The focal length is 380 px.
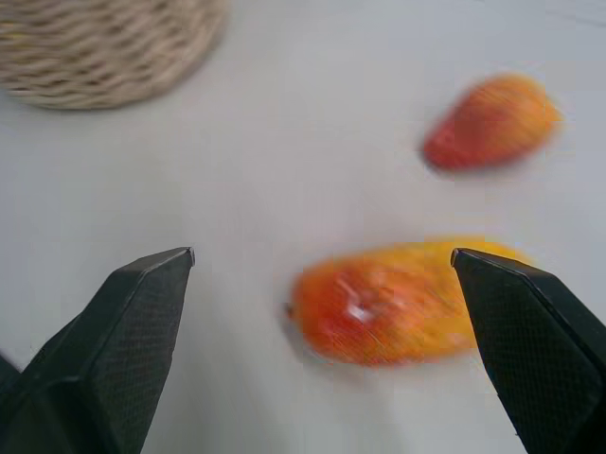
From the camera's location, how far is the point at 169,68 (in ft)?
0.831

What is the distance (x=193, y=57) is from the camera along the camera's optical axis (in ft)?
0.870

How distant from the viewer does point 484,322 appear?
0.086 meters

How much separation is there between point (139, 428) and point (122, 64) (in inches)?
9.12

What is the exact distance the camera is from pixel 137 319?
0.068 metres

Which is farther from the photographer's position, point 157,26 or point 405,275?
point 157,26

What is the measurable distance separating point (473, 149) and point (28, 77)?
0.271 m

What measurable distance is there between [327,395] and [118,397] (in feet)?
0.385

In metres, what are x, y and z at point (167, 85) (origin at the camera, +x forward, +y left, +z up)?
(0.259, 0.091, 0.098)

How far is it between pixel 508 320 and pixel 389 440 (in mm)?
101

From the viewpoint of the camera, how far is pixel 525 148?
196mm

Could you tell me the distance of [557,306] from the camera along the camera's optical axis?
65mm

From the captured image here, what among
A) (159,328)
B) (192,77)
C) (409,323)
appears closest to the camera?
(159,328)

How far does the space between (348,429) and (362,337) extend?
0.045m

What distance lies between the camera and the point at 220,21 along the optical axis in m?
0.276

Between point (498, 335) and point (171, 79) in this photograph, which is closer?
point (498, 335)

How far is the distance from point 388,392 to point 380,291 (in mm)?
50

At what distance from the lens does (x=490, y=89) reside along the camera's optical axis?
193 millimetres

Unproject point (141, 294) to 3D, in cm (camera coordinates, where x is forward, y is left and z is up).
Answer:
(7.0, 2.9, -1.3)

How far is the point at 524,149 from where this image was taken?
0.196 meters

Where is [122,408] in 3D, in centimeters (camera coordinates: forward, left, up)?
(6.1, 2.9, -3.0)

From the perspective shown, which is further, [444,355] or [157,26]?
[157,26]

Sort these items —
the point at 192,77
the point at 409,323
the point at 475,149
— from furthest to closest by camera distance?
1. the point at 192,77
2. the point at 475,149
3. the point at 409,323
